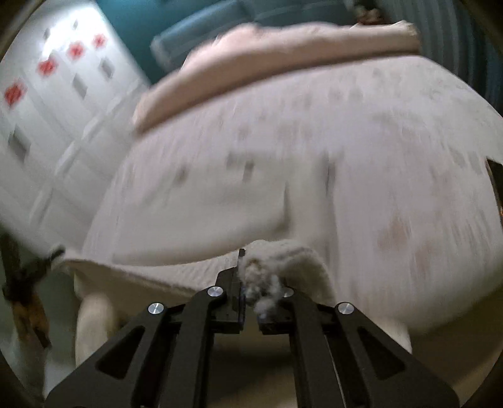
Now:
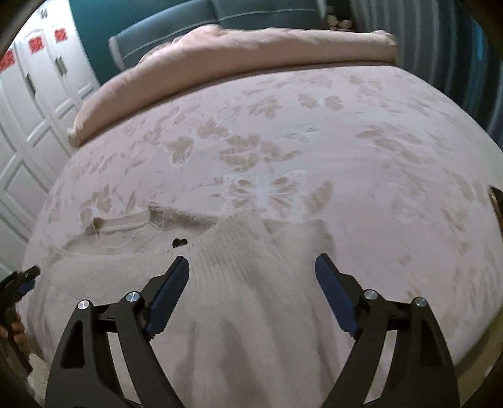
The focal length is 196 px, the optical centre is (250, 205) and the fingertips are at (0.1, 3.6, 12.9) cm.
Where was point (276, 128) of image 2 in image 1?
[310, 118]
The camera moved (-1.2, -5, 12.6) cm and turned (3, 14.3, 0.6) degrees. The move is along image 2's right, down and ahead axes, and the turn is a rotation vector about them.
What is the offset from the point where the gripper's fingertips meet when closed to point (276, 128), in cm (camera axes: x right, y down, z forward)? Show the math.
In image 1: (310, 118)
Lens distortion: too large to triangulate
Depth by eye ≈ 32.8 cm
Right of the camera ≈ 4.5 cm
Down from the camera ≈ -13.7 cm
Offset = (right, down, depth) - fingertips = (4.5, -13.7, 32.8) - (0.1, 3.6, 12.9) = (4.4, -17.3, 19.9) cm
Between the fingers? no
